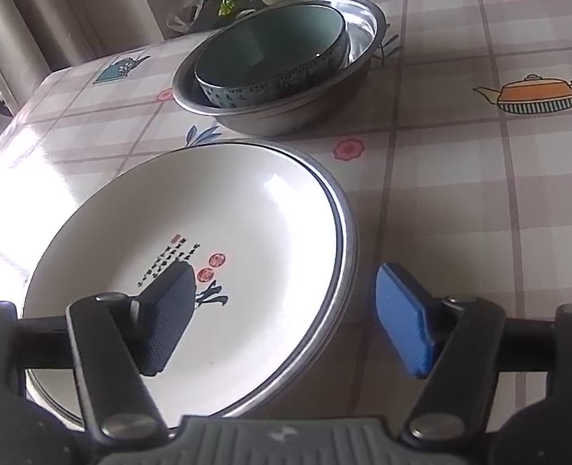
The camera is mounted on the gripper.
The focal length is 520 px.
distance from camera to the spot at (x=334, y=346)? 24.8 cm
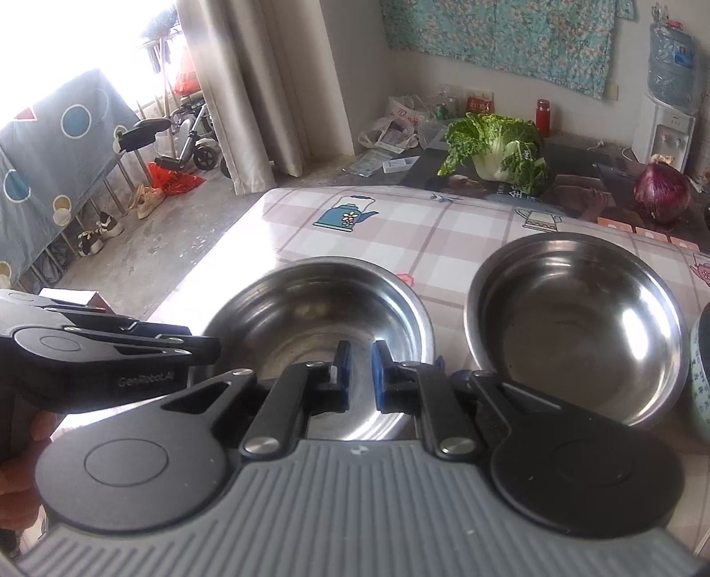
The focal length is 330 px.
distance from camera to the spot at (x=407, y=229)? 33.6 cm
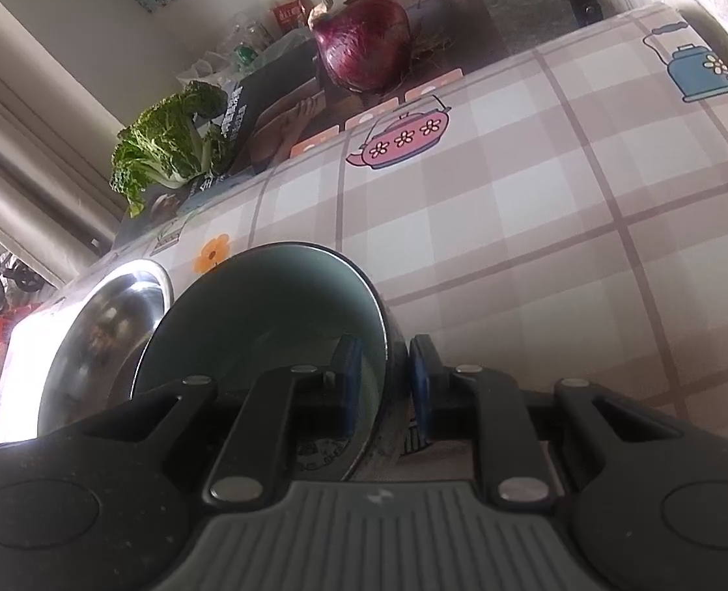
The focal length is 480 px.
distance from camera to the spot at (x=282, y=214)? 32.6 cm
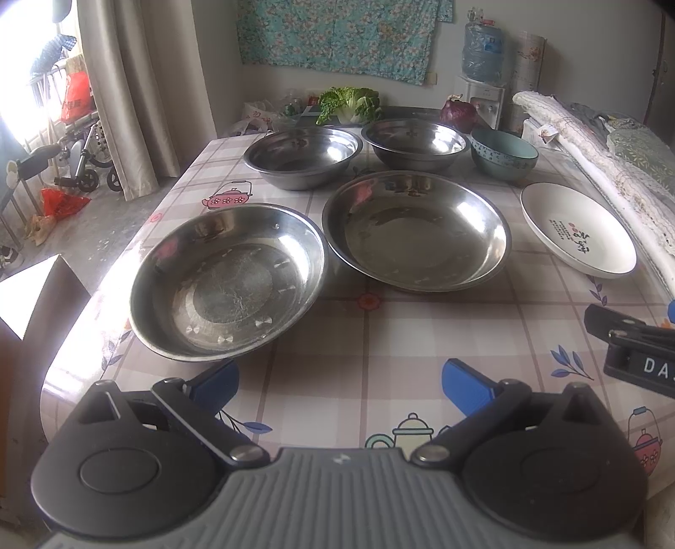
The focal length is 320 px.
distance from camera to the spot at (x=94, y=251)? 115.4 cm
